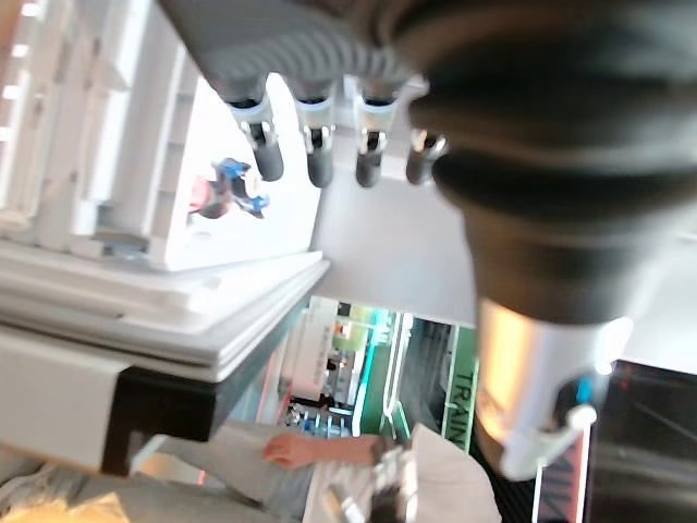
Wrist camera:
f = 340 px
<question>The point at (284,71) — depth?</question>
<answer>8.2 centimetres.</answer>
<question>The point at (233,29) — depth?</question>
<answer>7.0 centimetres.</answer>
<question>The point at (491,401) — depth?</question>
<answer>9.9 centimetres.</answer>
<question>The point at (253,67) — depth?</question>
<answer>8.1 centimetres.</answer>
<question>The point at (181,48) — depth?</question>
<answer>17.8 centimetres.</answer>
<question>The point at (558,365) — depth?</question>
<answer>8.0 centimetres.</answer>
